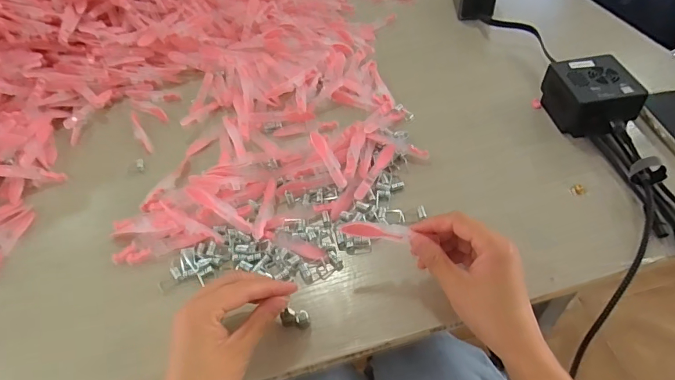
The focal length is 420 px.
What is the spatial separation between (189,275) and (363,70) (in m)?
0.340

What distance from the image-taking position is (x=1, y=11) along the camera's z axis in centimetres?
54.0

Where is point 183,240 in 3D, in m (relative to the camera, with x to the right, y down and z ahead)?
(-0.148, 0.049, 0.408)

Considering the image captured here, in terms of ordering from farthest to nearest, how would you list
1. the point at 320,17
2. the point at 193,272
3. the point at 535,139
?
the point at 320,17
the point at 535,139
the point at 193,272

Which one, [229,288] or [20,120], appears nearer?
[229,288]

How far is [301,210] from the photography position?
42.6 cm

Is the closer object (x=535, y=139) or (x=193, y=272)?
(x=193, y=272)

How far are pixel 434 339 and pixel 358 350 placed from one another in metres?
0.085

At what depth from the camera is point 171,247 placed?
40.9 centimetres

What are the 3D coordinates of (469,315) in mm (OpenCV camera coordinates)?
(97, 92, 310)

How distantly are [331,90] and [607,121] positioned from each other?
30.8 centimetres

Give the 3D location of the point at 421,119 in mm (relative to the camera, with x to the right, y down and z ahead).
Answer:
(109, -91, 550)

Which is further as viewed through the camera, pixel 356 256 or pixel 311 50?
pixel 311 50

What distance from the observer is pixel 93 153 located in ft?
1.702

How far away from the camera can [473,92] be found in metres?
0.556

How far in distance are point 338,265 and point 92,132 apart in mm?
380

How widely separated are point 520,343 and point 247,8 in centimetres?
58.3

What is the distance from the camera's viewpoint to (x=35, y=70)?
551mm

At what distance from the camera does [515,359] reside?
295 mm

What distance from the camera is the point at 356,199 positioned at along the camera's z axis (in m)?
0.421

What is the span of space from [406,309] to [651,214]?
235 millimetres

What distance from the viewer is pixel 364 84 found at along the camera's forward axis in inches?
21.31

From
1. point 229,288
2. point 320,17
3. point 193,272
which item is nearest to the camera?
point 229,288
